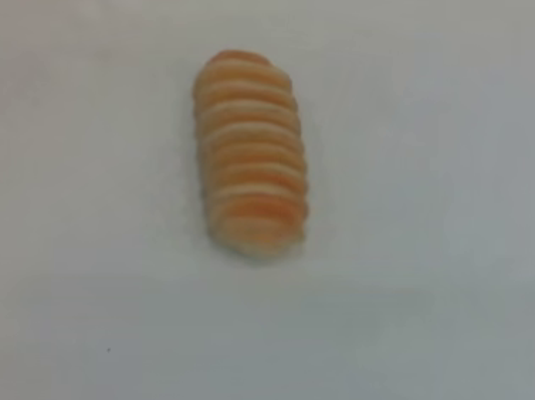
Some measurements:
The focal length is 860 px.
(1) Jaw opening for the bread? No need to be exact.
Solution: 6 centimetres
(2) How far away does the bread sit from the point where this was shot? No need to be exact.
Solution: 49 centimetres
